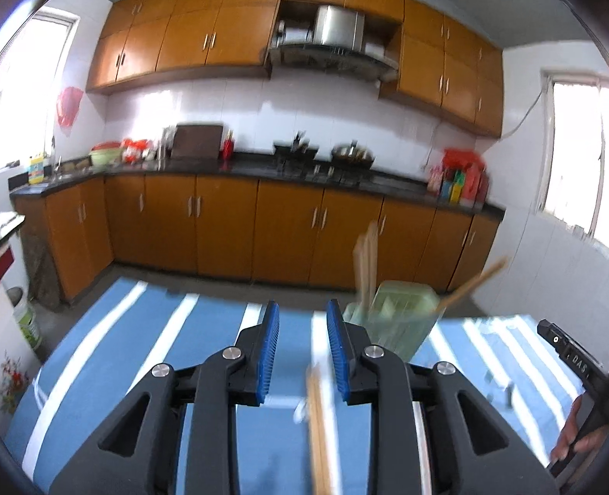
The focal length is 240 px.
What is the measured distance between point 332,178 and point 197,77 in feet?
4.50

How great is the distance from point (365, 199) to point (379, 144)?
735 millimetres

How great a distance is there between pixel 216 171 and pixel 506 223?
2.22 m

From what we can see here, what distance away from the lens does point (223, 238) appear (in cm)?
143.9

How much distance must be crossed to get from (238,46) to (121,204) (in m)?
1.33

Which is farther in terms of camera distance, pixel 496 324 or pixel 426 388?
pixel 496 324

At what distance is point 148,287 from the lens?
44.3 cm

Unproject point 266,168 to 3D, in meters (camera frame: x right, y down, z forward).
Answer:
(-0.248, -0.518, 1.494)

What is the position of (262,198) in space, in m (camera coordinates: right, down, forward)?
(-0.247, -0.284, 1.355)

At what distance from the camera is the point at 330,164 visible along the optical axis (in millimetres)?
1672

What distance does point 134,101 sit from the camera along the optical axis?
1.45 m

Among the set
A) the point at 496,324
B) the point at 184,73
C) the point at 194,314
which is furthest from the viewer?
the point at 184,73

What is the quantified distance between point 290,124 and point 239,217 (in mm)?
883

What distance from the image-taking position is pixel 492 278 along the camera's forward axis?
1580mm

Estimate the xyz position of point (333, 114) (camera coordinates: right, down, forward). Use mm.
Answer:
(235, -1062, 1681)

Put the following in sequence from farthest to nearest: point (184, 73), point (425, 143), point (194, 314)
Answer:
point (425, 143)
point (184, 73)
point (194, 314)

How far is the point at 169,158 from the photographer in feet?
5.33

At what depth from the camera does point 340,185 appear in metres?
1.36

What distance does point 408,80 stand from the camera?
125.9cm

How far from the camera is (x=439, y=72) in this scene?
3.979 ft

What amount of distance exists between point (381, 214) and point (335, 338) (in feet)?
4.78

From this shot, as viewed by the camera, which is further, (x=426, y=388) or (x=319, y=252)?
(x=319, y=252)
